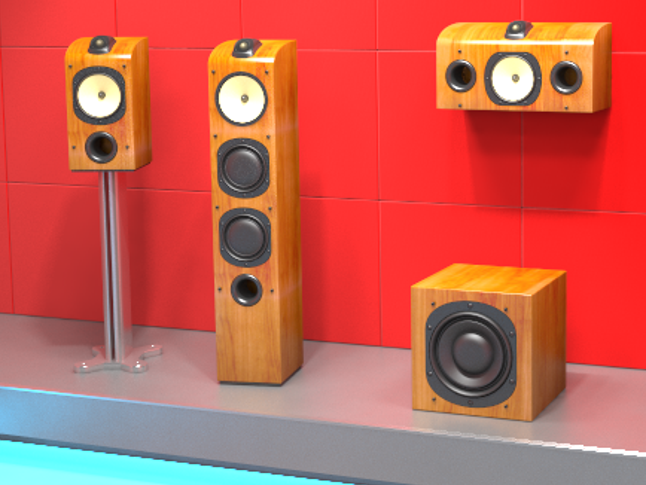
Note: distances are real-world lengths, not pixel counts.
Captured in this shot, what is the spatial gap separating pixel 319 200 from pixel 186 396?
0.86 m

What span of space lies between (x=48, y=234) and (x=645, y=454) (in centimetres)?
255

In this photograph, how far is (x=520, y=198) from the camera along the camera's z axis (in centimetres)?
419

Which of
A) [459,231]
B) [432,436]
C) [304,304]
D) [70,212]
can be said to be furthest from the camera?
[70,212]

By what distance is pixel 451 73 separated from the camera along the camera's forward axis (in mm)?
3983

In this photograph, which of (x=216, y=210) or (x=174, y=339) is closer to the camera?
(x=216, y=210)

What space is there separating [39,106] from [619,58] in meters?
2.17

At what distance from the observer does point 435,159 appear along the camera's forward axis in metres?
4.30

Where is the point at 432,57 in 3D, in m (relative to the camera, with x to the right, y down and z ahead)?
(0.35, -0.60, 4.24)

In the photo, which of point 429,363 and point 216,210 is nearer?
point 429,363

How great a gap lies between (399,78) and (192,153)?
0.83m

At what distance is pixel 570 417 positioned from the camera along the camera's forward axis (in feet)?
12.1

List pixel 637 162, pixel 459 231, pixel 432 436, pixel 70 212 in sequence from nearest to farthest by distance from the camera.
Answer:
pixel 432 436 < pixel 637 162 < pixel 459 231 < pixel 70 212

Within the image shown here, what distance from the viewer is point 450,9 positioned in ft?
13.7

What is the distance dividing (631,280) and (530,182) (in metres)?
0.45

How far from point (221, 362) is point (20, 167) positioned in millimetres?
1381

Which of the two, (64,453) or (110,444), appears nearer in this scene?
(110,444)

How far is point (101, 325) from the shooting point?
195 inches

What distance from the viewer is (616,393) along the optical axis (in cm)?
387

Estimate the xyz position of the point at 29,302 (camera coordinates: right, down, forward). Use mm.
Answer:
(-1083, 219, 5120)

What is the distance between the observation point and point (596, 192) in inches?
160

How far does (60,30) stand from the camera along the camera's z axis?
191 inches

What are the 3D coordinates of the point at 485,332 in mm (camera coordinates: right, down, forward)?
(453, 251, 3667)
